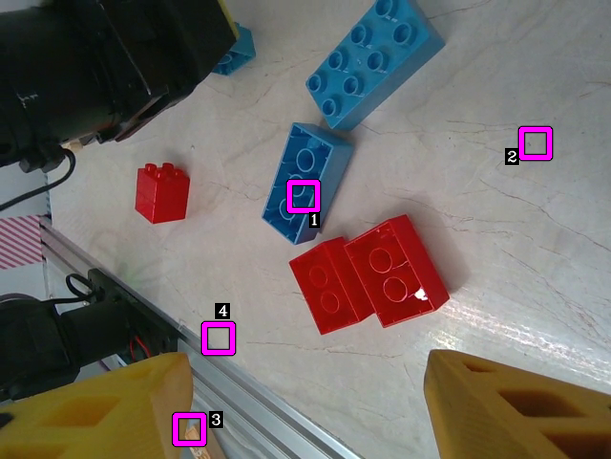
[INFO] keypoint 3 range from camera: 36 cm.
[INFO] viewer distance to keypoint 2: 16 cm.
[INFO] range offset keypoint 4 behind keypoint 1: 12 cm.
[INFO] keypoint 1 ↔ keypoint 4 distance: 18 cm.
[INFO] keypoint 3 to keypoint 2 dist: 37 cm.
